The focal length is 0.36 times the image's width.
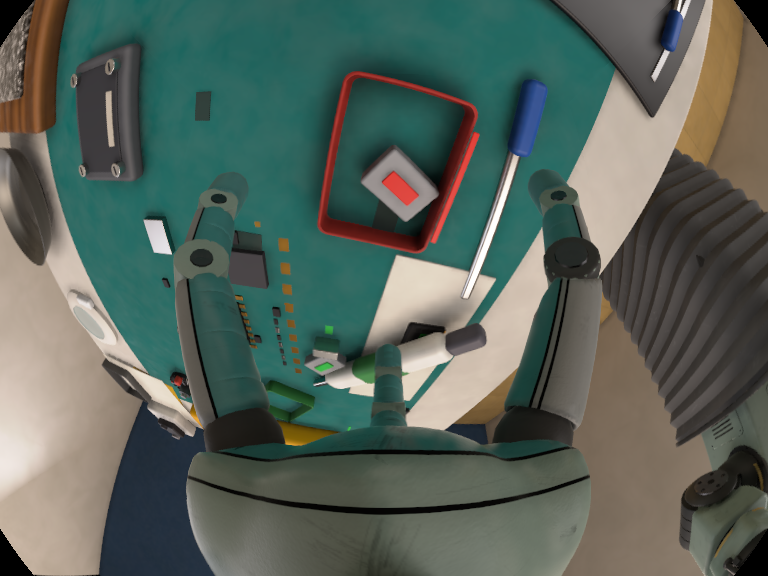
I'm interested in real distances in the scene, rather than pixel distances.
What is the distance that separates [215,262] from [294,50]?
0.194 meters

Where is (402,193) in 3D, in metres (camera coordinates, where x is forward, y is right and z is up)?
(0.210, 0.015, 0.076)

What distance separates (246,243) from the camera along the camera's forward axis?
26.8 centimetres

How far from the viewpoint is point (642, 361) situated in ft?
3.592

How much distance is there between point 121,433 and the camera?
4.491 feet

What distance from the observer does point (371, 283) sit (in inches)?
12.00

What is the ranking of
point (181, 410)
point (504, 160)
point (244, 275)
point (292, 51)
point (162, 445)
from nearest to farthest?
point (292, 51) → point (504, 160) → point (244, 275) → point (181, 410) → point (162, 445)

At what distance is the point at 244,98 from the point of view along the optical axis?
17.0cm

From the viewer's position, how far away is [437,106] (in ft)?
0.591

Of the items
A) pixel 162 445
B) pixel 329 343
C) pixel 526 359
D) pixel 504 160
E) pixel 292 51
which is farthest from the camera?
pixel 162 445

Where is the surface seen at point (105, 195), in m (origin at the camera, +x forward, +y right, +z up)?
(0.209, -0.366, 0.122)

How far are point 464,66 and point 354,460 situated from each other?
239 mm

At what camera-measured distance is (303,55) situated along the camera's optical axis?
15.0cm

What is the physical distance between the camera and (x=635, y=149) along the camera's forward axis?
0.582ft

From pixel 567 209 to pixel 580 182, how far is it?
8.35 inches

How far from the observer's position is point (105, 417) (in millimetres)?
1198

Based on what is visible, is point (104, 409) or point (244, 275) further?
point (104, 409)

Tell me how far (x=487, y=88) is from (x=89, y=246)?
1.924 feet

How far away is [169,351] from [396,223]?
20.98 inches

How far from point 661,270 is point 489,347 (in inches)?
13.32

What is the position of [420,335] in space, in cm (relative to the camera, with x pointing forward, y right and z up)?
(34.6, 4.7, -6.1)

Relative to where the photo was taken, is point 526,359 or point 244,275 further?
point 244,275

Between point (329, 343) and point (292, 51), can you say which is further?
point (329, 343)
